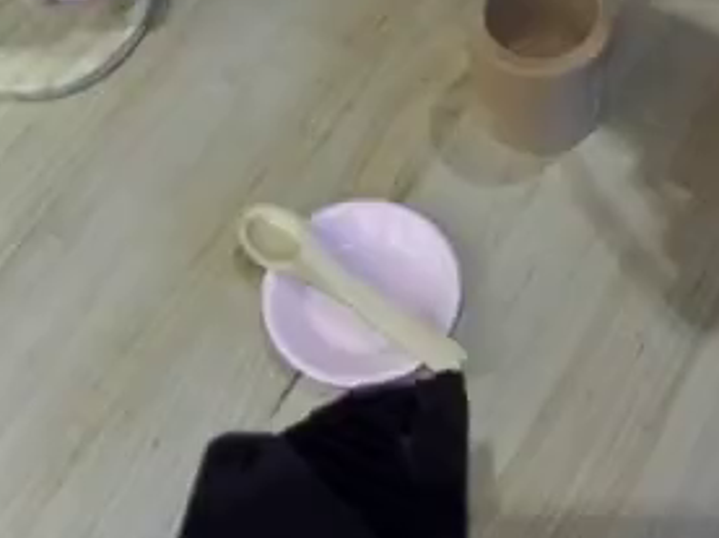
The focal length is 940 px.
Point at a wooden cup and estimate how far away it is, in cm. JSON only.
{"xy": [543, 29], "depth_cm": 39.0}
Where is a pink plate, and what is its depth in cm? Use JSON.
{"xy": [382, 240], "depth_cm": 38.6}
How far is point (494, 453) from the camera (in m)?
0.361
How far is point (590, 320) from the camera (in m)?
0.377
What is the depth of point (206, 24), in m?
0.435
